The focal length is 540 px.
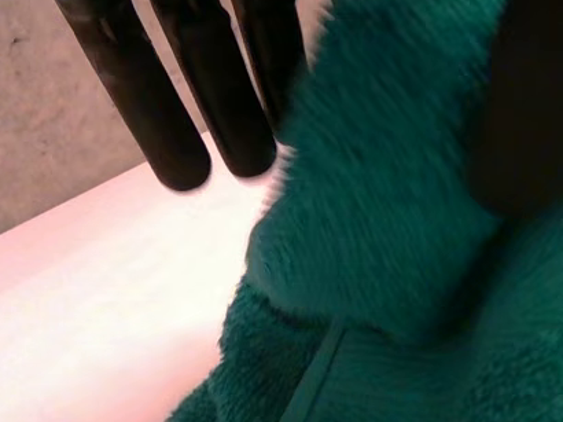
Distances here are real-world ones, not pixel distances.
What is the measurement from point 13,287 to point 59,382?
16.4 cm

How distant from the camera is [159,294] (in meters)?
0.319

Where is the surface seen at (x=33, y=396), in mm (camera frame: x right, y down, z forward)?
(-116, 88, 268)

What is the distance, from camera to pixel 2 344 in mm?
329

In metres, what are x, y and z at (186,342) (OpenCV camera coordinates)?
(-0.045, 0.063, 0.265)

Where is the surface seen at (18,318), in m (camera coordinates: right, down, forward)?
(-0.163, 0.067, 0.355)

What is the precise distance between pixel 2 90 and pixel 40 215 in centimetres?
13.1

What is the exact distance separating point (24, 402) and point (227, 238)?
0.146m

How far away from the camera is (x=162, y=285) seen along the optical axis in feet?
1.078

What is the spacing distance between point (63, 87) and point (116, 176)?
0.112m

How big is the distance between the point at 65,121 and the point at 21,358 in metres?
0.358

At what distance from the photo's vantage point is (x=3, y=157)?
1.863ft

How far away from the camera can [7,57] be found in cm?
56.3

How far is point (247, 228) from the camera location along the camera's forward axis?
0.365 m

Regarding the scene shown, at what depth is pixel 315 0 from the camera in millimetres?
845

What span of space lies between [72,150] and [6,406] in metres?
0.391

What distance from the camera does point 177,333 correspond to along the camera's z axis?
275 millimetres

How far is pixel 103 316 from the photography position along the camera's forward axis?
318mm
